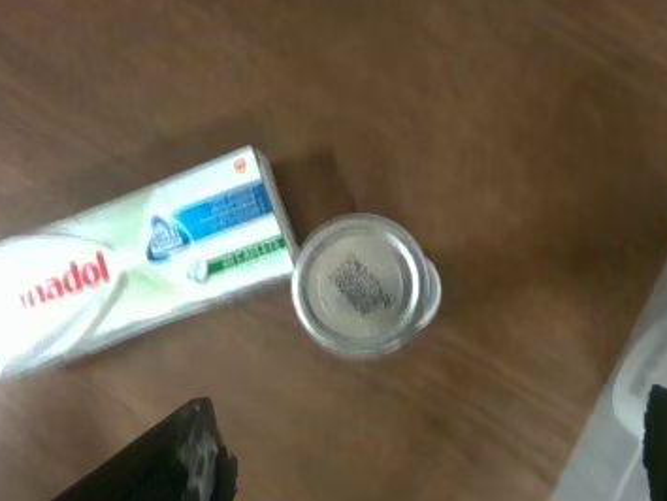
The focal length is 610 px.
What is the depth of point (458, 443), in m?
0.25
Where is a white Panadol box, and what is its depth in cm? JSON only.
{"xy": [97, 277], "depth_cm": 23.0}
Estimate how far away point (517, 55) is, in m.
0.27
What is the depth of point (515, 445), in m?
0.25
